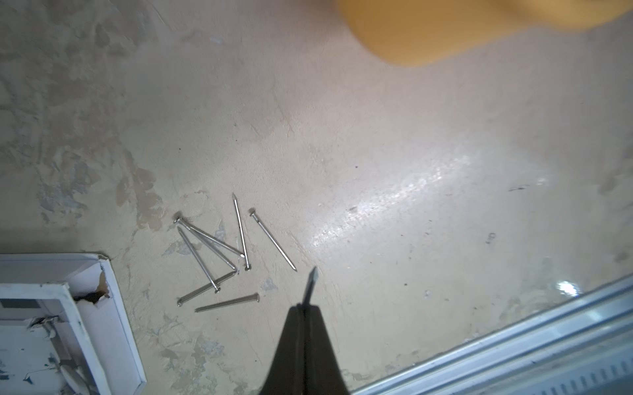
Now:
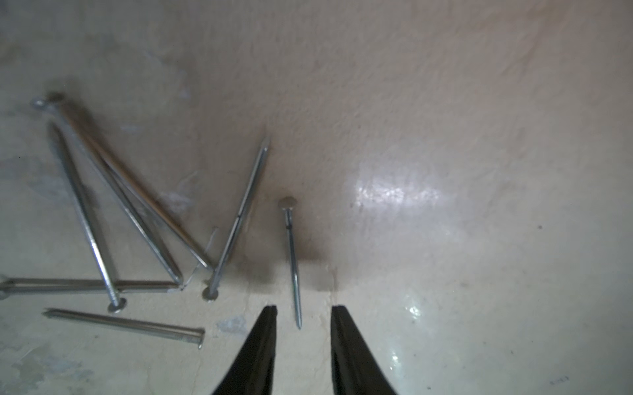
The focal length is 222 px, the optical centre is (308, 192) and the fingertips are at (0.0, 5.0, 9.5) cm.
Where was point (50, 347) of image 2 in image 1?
[202, 334]
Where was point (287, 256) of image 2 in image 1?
[267, 235]
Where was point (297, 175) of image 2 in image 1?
[250, 202]
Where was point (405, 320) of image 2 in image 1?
[343, 242]
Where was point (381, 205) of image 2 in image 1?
[285, 195]
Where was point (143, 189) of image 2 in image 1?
[208, 235]
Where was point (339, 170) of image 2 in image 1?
[262, 193]
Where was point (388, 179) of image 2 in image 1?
[280, 186]
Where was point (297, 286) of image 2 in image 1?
[280, 248]
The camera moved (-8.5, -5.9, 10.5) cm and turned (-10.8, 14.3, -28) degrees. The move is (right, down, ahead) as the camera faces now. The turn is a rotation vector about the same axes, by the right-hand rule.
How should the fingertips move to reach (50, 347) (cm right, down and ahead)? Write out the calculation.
Match in image 1: (202, 334)
Lens distortion: small
Corrected for the turn = (202, 334) rotated by (10.8, -14.3, 28) degrees = (82, 219)
Parallax in y = 219 − 347 = -128 px
Pixels from centre = 219 − 192 = 27 px
Depth = (focal length × move down − pixels from centre × move ahead) / parallax = (222 × (-5.9) − 27 × 10.5) / (-128) = (-1309.8 − 283.5) / (-128) = -1593.3 / (-128) = 12.4 cm
Right of the camera ≈ -14.5 cm
Down from the camera ≈ 8.2 cm
Offset = (right, down, depth) − fingertips = (-14.5, 8.2, 12.4) − (0.0, 5.0, 9.5) = (-14.5, 3.2, 2.9) cm
Would the fingertips close on that exact spot? no
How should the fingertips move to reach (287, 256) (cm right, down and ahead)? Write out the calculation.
Match in image 1: (267, 235)
Lens distortion: small
Corrected for the turn = (267, 235) rotated by (10.8, -14.3, 28) degrees = (202, 156)
Parallax in y = 156 − 256 = -100 px
Pixels from centre = 156 − 192 = -36 px
Depth = (focal length × move down − pixels from centre × move ahead) / parallax = (222 × (-5.9) − (-36) × 10.5) / (-100) = (-1309.8 − (-378)) / (-100) = -931.8 / (-100) = 9.3 cm
Right of the camera ≈ -0.8 cm
Down from the camera ≈ 2.5 cm
Offset = (right, down, depth) − fingertips = (-0.8, 2.5, 9.3) − (0.0, 5.0, 9.5) = (-0.8, -2.5, -0.2) cm
Would the fingertips close on that exact spot? no
